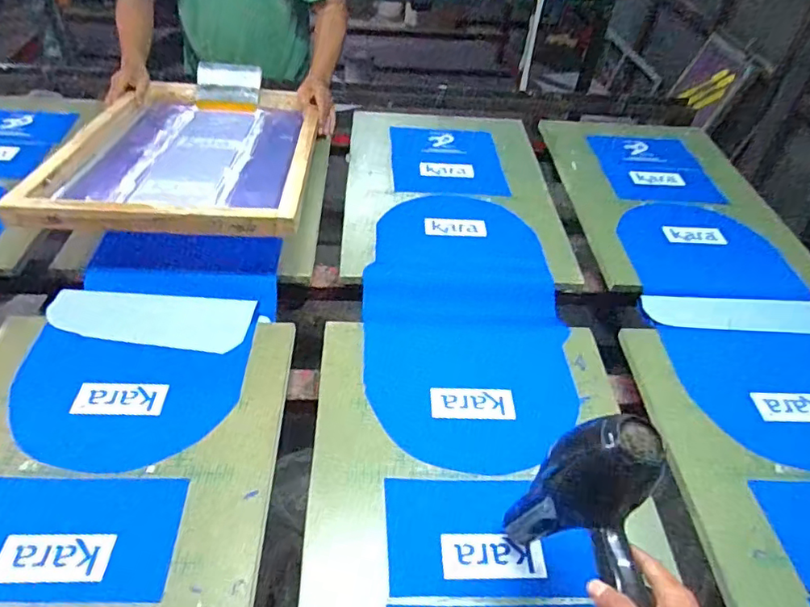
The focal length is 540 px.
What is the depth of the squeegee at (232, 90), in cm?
134.4
